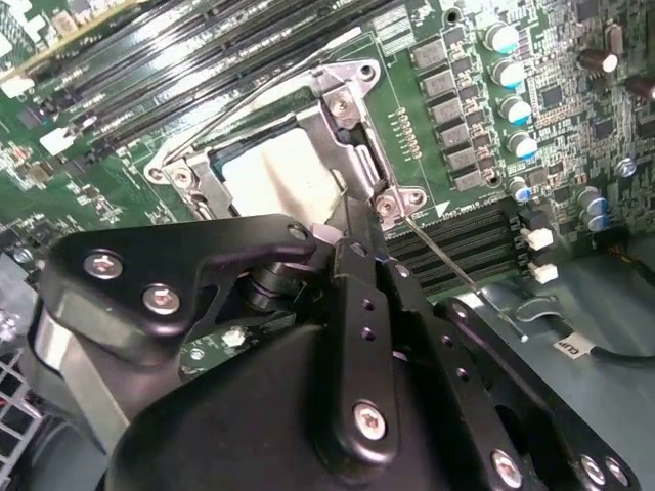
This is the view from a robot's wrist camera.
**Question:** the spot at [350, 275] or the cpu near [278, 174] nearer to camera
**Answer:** The spot at [350, 275]

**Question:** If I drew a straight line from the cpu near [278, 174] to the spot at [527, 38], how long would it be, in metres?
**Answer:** 0.100 m

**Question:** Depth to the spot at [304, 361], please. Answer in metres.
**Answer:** 0.077 m

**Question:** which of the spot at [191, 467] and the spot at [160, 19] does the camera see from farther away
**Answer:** The spot at [160, 19]

